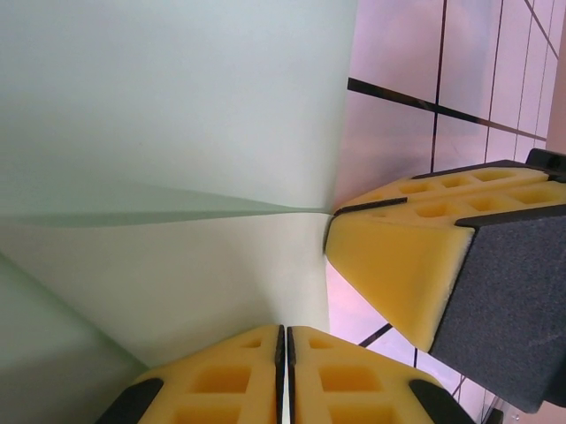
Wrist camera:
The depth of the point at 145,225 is 6.8cm.
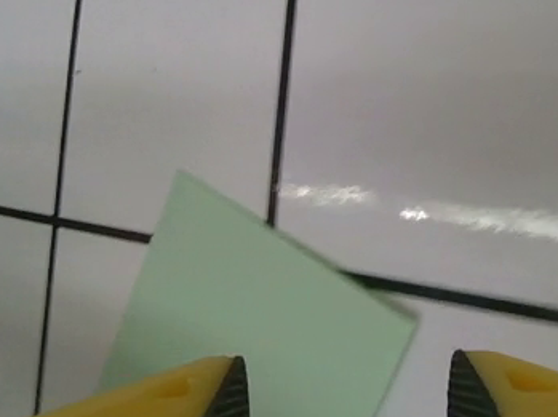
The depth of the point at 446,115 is 15.7cm.
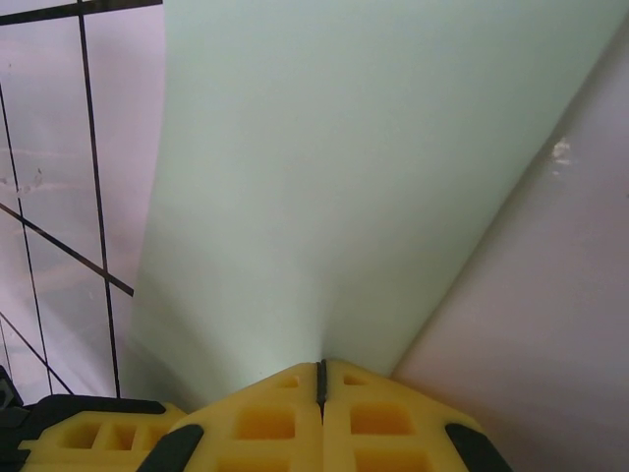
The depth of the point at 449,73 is 6.3cm.
